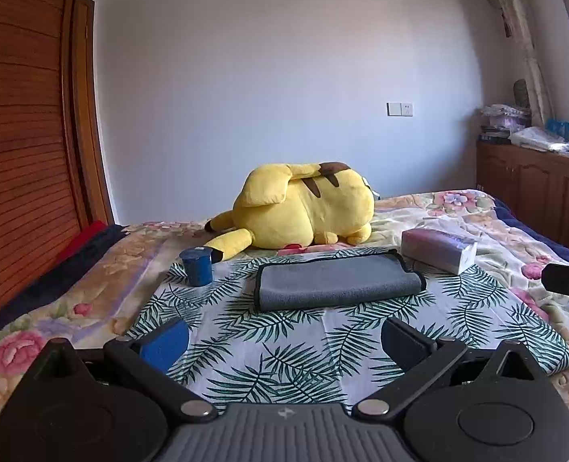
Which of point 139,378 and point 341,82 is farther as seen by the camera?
point 341,82

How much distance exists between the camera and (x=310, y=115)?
1.661m

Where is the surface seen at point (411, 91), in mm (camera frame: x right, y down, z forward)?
(776, -874, 1600)

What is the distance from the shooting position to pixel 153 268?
2.256ft

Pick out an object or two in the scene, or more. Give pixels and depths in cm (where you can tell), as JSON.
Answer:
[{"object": "wooden wardrobe", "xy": [15, 132]}, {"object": "leaf-print cloth", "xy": [284, 358], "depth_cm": 35.9}, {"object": "blue cup", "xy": [198, 267], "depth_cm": 56.1}, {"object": "tissue pack", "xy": [438, 249], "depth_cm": 54.3}, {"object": "yellow plush toy", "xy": [304, 213], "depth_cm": 76.9}]

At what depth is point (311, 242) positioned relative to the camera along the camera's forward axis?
0.788 metres

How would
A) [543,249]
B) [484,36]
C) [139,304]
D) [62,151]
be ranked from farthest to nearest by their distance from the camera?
[484,36]
[62,151]
[543,249]
[139,304]

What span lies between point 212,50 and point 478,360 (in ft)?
6.245

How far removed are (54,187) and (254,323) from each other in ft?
2.374

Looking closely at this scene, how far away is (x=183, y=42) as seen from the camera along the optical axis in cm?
149.9

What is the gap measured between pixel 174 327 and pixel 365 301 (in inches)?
15.61

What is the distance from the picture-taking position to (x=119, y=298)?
0.549m

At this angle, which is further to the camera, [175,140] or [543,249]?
[175,140]

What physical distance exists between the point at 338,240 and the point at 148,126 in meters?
1.474

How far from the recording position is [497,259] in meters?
0.589

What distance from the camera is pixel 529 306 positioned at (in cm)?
39.7

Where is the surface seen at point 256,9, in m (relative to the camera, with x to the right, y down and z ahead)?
(-0.171, -1.346, 1.447)

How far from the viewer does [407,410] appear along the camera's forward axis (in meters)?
0.057
